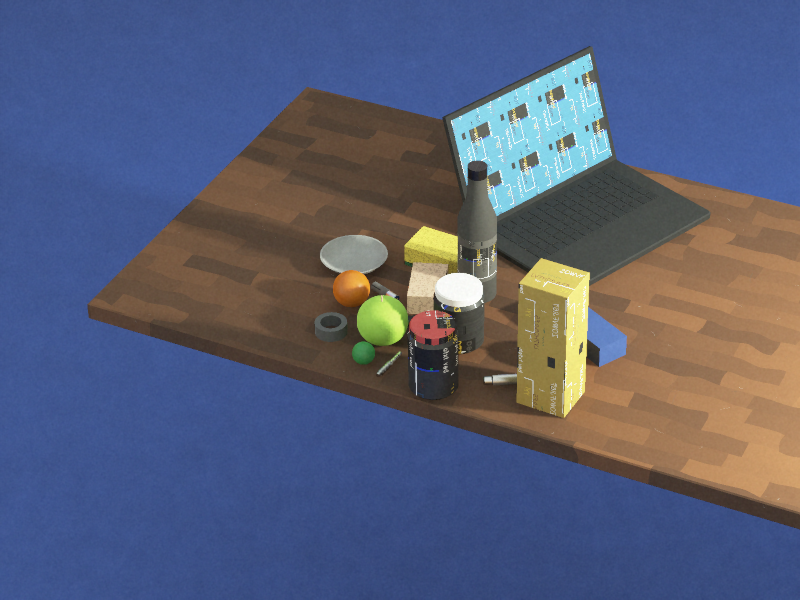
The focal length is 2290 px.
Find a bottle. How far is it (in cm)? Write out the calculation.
Position in the image: (478, 231)
Endpoints: (457, 231), (496, 231)
Size in the image = 496 − 457 = 39 px
Real size ≈ 5.8 cm
Distance = focal length × real size ÷ size in the image = 2290 × 5.8 ÷ 39 = 340.6 cm
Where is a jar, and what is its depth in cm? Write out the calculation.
Position in the image: (433, 355)
Endpoints: (433, 310), (433, 399)
Size in the image = 399 − 310 = 89 px
Real size ≈ 12.9 cm
Distance = focal length × real size ÷ size in the image = 2290 × 12.9 ÷ 89 = 331.9 cm
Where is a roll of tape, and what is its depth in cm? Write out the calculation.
Position in the image: (331, 332)
Endpoints: (315, 327), (346, 327)
Size in the image = 346 − 315 = 31 px
Real size ≈ 4.6 cm
Distance = focal length × real size ÷ size in the image = 2290 × 4.6 ÷ 31 = 339.8 cm
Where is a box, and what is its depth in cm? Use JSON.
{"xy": [423, 286], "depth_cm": 347.0}
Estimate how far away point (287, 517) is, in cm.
435.8
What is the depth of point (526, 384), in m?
3.27
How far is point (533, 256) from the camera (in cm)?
356.9
